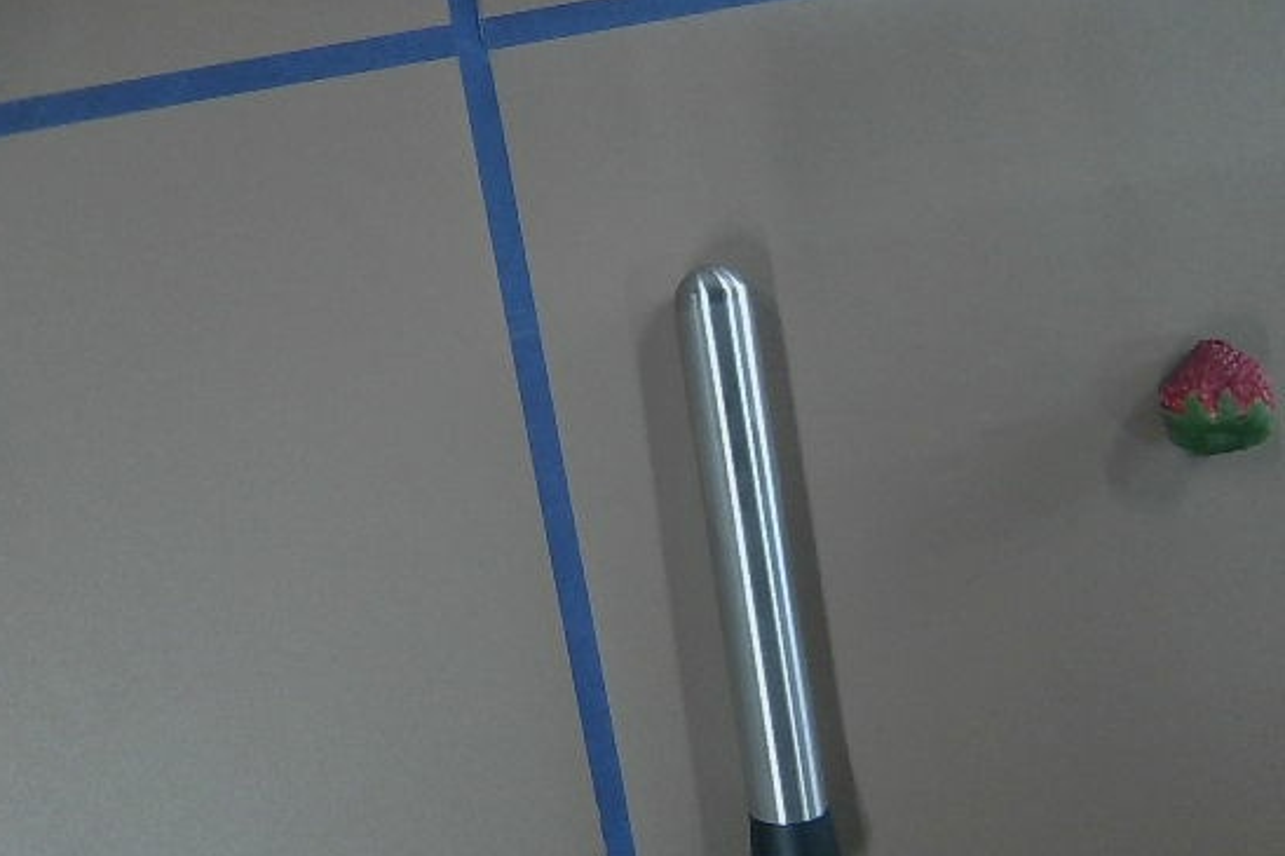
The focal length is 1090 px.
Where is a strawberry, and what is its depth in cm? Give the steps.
Position in the image: (1215, 397)
Opposite edges: (1204, 340), (1226, 450)
Span in pixels = sqrt((1226 - 1204)**2 + (450 - 340)**2) = 112 px
True span ~ 3.7 cm
Distance from the camera = focal length * true span / span in pixels = 1090 * 3.7 / 112 = 36.0 cm
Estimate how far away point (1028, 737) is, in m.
0.363
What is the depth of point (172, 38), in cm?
33.4
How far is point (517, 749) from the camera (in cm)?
35.5
